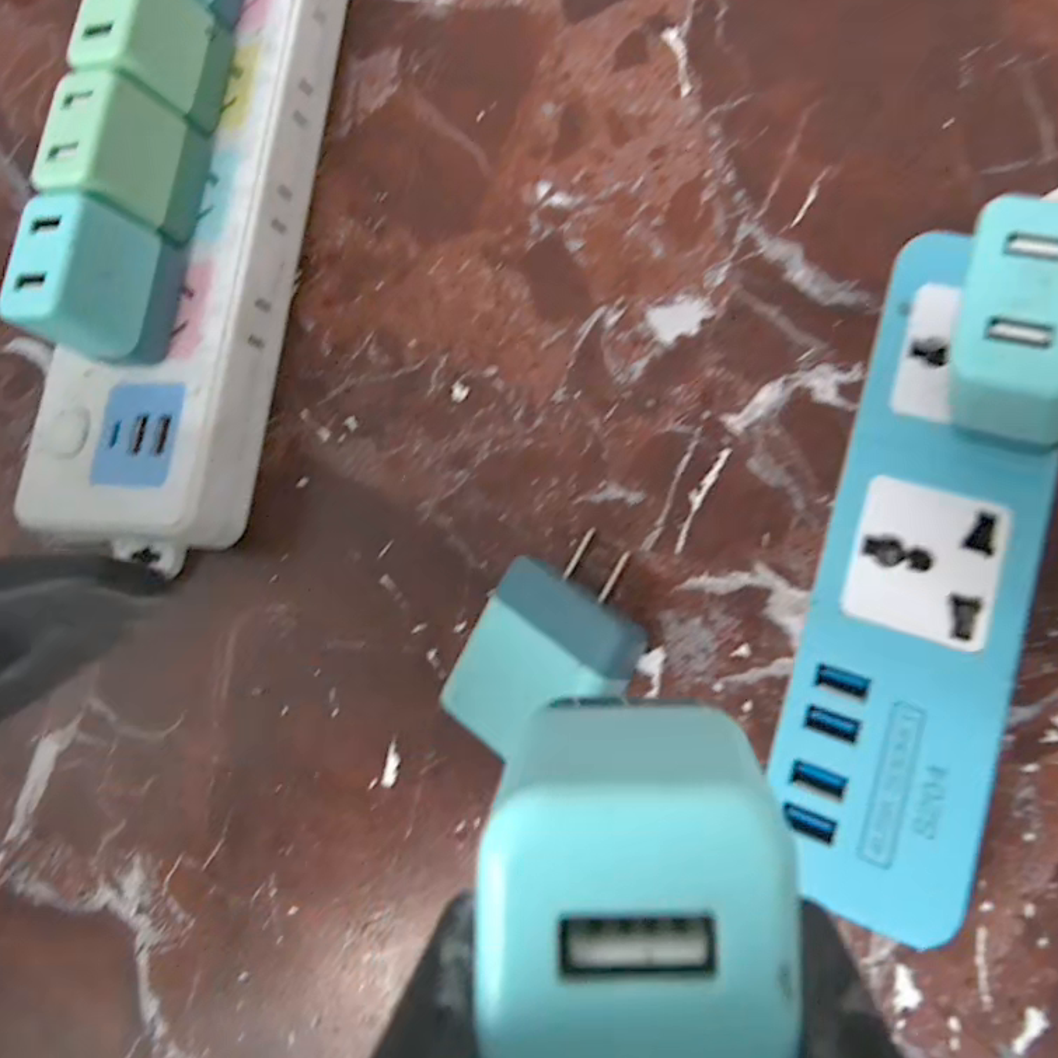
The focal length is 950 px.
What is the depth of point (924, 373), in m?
0.244
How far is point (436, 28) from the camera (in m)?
0.374
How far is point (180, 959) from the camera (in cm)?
29.7
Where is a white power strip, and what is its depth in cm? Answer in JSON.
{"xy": [140, 454], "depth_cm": 32.0}
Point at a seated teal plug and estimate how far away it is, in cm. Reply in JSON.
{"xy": [1037, 262], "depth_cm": 19.7}
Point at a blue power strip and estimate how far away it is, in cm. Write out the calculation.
Pixel: (887, 747)
Edge pixels: (819, 566), (1029, 610)
Size in pixels = √((1029 - 819)² + (610 - 566)²) = 215 px
Real size ≈ 4.9 cm
Depth = focal length · real size / size in pixels = 950 · 4.9 / 215 = 21.7 cm
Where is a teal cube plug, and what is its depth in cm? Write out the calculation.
Pixel: (93, 273)
Edge pixels: (73, 349), (115, 208)
Size in pixels = √((115 - 73)² + (349 - 208)²) = 147 px
Real size ≈ 4.4 cm
Depth = focal length · real size / size in pixels = 950 · 4.4 / 147 = 28.4 cm
